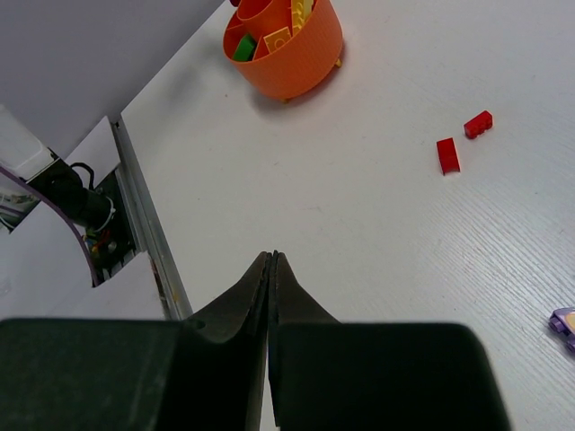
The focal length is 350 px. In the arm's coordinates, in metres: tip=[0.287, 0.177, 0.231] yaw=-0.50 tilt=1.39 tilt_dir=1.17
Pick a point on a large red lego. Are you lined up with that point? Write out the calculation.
Large red lego: at (482, 123)
Going straight down, the gripper lands at: (397, 335)
Offset right in the image ≈ 0.112 m
Offset up in the image ≈ 0.185 m
Image right, in the arm's axes = (cos(yaw), sin(yaw)) = (cos(-0.50), sin(-0.50)) = (0.878, -0.479)
Image up, in the arm's axes = (-sin(yaw), cos(yaw)) = (0.479, 0.878)
Move = offset right * image right + offset up * image up = 0.112 * (0.878, -0.479) + 0.185 * (0.479, 0.878) = (0.187, 0.109) m
Target = tip + move = (0.287, 0.177) + (0.187, 0.109) = (0.474, 0.286) m
Distance to move = sqrt(0.187^2 + 0.109^2) = 0.216 m
Lined up (within 0.02 m)? 0.216 >= 0.02, so no
